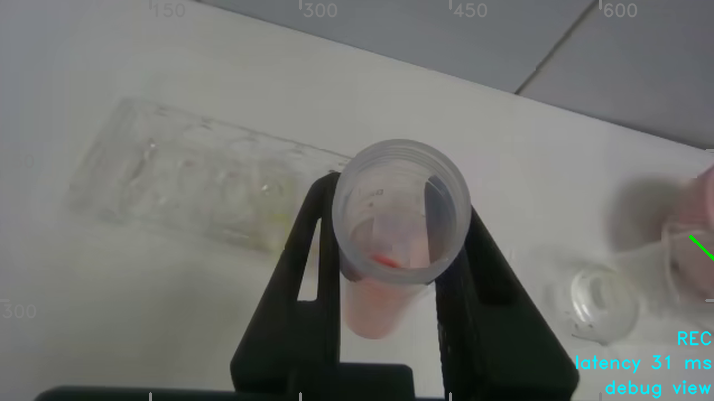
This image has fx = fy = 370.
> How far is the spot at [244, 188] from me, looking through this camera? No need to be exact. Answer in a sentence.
I'd say 32 centimetres.
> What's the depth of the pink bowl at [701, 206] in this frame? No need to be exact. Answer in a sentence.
I'd say 31 centimetres.
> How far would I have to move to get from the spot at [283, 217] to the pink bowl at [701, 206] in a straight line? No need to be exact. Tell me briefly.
36 centimetres
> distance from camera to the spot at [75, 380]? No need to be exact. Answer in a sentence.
The camera is 26 centimetres from the spot at [75, 380].
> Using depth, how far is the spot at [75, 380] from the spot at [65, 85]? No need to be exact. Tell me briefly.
Looks like 27 centimetres.
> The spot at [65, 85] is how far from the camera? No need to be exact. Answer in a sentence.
I'd estimate 35 centimetres.
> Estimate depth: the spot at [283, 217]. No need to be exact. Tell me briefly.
Close to 32 centimetres.
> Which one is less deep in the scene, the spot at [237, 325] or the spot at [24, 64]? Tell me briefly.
Going with the spot at [237, 325].
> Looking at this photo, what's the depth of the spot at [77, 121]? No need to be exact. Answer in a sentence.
It's 34 centimetres away.
